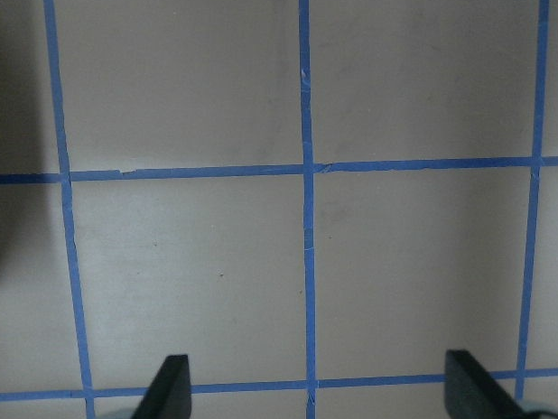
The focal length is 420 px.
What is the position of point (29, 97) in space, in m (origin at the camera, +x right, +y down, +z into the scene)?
(-0.253, -0.114, 0.427)

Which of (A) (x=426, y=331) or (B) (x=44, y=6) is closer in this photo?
(B) (x=44, y=6)

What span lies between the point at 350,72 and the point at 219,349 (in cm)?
33.3

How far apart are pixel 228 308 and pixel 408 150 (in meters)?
0.26

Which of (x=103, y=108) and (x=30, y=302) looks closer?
(x=103, y=108)

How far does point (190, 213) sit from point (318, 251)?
0.14m

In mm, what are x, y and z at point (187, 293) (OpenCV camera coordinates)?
(-101, 92, 463)

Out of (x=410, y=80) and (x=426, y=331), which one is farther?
(x=426, y=331)

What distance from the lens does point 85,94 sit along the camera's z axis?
42.8 centimetres

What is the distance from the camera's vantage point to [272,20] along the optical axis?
42.2 cm

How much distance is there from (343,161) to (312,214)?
65mm

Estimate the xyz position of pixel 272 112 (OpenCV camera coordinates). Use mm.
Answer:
(-7, -101, 436)

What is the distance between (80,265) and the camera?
1.494 feet

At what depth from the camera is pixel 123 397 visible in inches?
18.89

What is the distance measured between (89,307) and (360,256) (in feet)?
0.99

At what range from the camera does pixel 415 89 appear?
0.43m

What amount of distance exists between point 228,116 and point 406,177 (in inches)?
7.84

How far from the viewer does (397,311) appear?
471 mm

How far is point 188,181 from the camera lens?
0.44m

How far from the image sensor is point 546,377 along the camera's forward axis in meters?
0.49

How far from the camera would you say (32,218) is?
44.6cm
